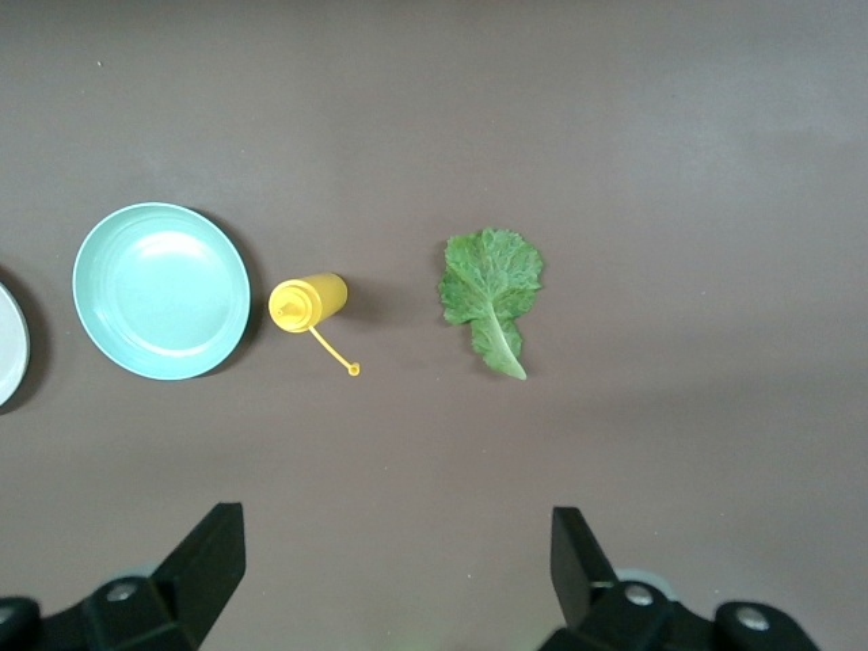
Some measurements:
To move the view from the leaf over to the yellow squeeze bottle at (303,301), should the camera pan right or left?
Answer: Left.
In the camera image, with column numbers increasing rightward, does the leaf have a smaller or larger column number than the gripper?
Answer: Larger.
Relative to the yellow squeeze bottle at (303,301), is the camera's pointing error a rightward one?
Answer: Yes.
